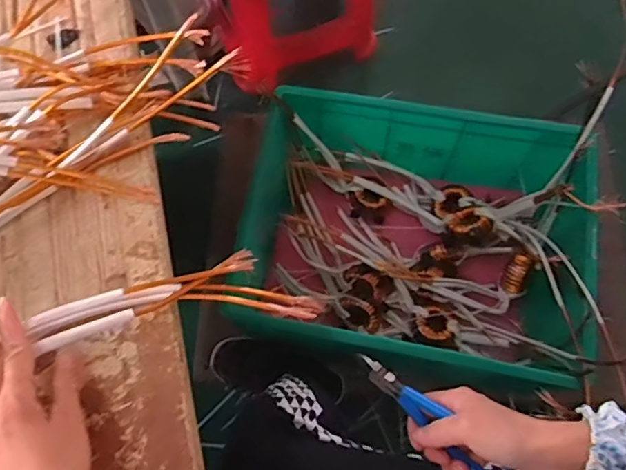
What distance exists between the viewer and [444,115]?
2.981 feet

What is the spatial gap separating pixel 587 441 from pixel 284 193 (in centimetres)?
70.3

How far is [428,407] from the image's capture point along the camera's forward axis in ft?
1.542

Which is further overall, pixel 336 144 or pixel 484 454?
pixel 336 144

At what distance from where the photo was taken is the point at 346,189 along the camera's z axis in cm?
104.6

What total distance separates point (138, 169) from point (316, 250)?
1.818 ft

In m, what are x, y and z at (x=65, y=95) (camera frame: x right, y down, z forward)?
(-0.224, -0.126, 0.488)

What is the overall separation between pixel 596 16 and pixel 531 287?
3.689 ft

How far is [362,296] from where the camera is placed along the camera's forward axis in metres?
0.946

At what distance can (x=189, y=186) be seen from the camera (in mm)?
1197

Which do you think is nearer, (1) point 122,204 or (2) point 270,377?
(1) point 122,204

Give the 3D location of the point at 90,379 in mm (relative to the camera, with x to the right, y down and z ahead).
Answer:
(-175, 113, 425)

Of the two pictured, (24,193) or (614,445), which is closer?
(614,445)

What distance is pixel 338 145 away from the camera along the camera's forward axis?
1030 millimetres

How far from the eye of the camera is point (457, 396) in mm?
465

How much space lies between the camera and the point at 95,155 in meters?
0.483

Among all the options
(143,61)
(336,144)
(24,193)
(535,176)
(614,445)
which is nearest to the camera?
(614,445)

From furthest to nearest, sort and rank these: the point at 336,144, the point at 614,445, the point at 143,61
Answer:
the point at 336,144
the point at 143,61
the point at 614,445

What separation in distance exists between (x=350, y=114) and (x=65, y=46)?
51.5cm

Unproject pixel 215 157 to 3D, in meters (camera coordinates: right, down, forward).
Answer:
(-0.210, -0.166, 1.175)

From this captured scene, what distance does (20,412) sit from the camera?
1.169 ft

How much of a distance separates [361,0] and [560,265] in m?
0.717

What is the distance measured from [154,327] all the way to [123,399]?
0.058 meters
